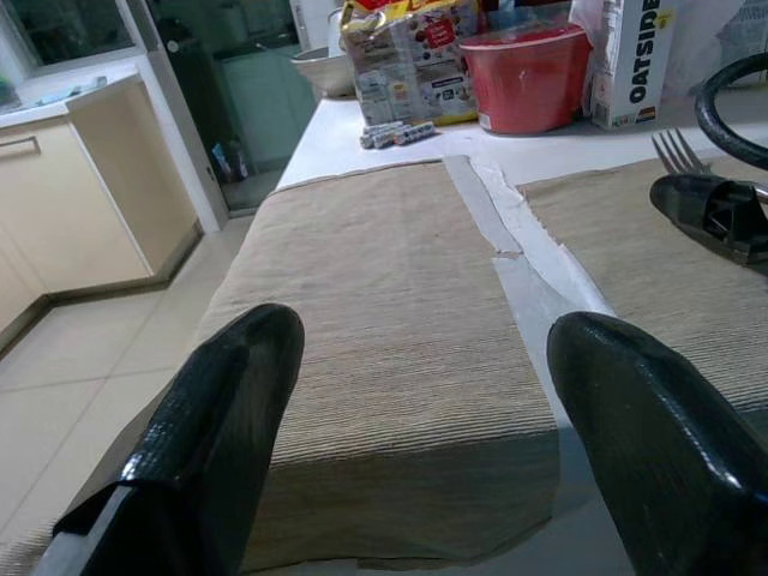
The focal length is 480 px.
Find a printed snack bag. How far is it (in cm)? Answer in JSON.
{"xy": [412, 77], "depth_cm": 52.4}
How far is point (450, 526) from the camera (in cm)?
21.4
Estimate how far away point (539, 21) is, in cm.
49.4
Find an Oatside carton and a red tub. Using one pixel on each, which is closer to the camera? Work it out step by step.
Oatside carton: at (639, 27), depth ≈ 38.3 cm
Red tub: at (529, 75), depth ≈ 43.0 cm
Depths: 38.3 < 43.0
Closer: Oatside carton
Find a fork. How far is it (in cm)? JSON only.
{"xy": [678, 156], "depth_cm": 33.9}
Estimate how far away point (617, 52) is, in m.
0.39
